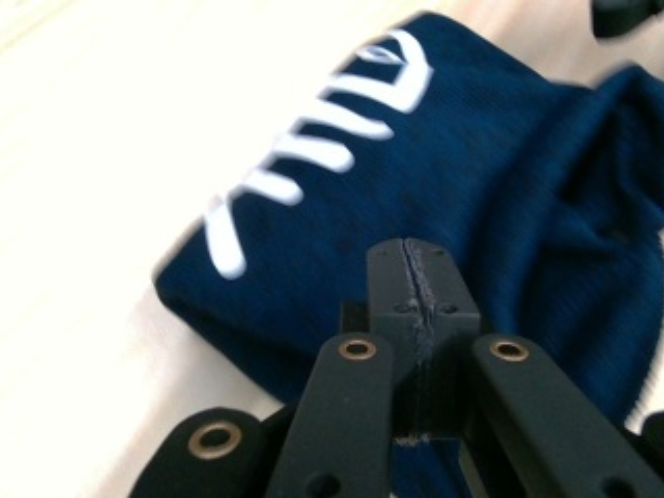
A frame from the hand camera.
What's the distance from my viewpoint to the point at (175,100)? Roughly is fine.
10 in
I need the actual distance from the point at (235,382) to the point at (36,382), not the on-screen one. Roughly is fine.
3 in
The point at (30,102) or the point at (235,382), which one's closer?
the point at (235,382)
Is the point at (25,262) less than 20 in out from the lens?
yes
